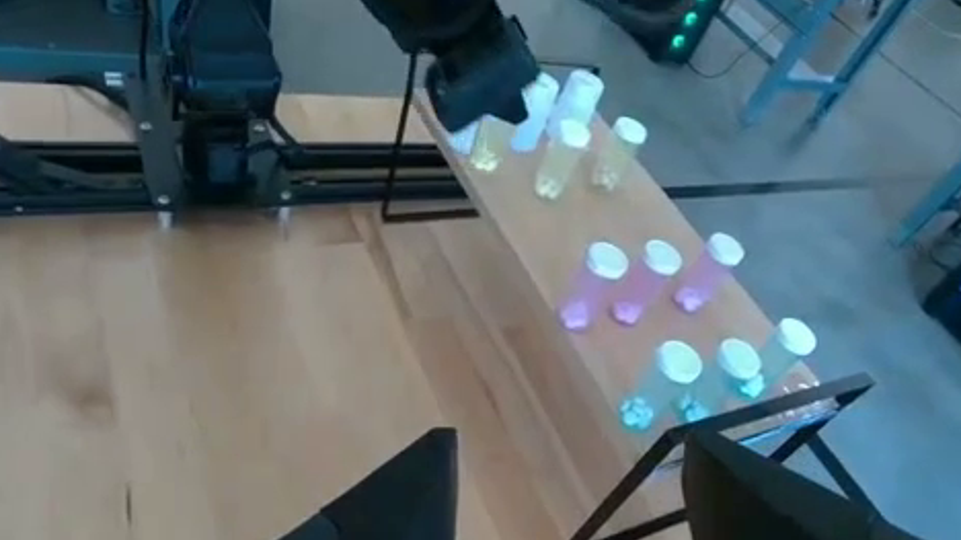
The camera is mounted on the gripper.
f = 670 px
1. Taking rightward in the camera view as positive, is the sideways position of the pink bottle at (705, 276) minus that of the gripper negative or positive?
positive
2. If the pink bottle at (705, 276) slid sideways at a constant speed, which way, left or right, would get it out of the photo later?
left
